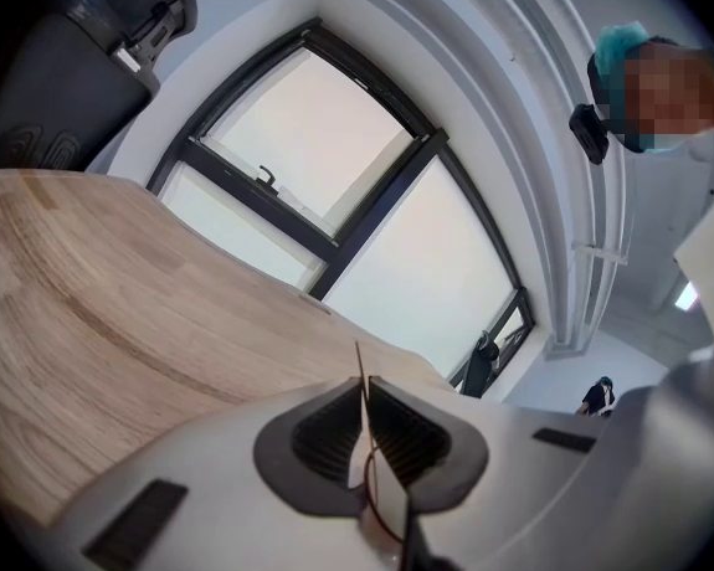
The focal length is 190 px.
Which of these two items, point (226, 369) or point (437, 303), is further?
point (437, 303)

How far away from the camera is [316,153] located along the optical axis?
736mm

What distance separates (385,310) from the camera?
1.126 m

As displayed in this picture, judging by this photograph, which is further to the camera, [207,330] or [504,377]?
[504,377]

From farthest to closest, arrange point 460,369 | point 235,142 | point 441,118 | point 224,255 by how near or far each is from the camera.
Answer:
1. point 460,369
2. point 441,118
3. point 235,142
4. point 224,255

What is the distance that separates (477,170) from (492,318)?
1.361 meters

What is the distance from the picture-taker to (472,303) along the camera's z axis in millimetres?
1376

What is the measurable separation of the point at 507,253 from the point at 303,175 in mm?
1570

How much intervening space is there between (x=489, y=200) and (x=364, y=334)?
115.4 centimetres

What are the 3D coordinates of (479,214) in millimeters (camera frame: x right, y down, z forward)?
(833, -490, 1089)

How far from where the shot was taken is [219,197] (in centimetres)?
66.3

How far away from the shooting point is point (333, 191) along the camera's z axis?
82.0 centimetres

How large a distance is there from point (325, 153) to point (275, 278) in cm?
63.3

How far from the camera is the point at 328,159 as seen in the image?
76.1 centimetres

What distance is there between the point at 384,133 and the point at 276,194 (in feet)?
1.993

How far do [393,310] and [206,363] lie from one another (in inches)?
41.67

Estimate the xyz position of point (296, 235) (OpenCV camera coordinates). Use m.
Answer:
(-0.268, -0.221, 0.791)

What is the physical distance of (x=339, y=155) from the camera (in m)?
0.769

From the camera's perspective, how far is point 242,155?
2.120ft

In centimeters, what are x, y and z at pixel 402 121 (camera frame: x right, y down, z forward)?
(22.0, -81.4, 73.4)

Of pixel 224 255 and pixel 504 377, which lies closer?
pixel 224 255

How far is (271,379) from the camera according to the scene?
20.3cm

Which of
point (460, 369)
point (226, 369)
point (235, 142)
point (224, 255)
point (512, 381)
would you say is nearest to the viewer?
point (226, 369)
